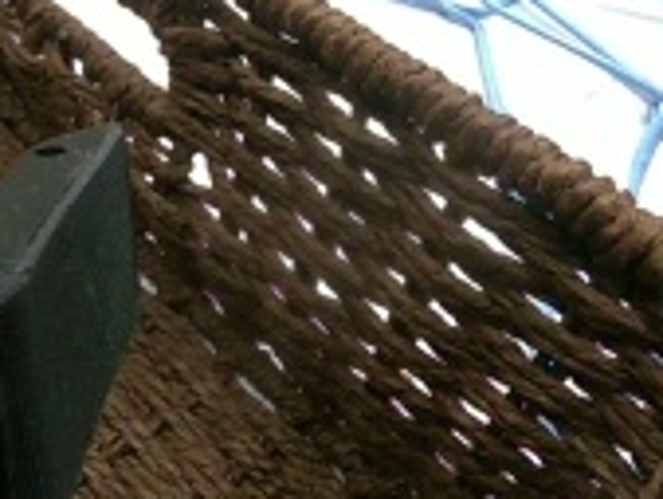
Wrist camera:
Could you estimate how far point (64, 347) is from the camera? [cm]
8.8
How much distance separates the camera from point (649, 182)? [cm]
31.4
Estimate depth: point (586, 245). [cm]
13.0
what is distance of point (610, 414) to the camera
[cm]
14.1
